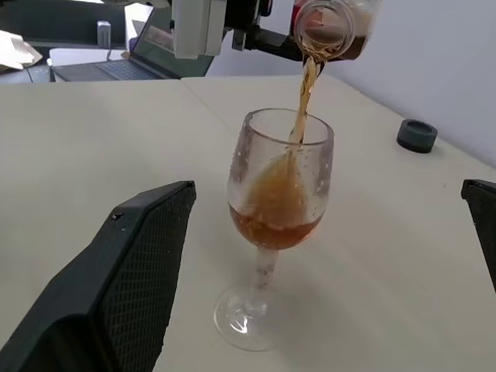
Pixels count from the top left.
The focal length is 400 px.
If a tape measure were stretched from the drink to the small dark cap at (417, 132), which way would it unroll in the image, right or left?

Right.

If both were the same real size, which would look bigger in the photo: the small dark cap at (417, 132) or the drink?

The drink.

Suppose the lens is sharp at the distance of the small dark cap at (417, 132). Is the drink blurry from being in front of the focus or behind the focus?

In front of the focus.

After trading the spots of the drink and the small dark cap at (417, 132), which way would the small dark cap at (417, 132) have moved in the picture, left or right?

Left.

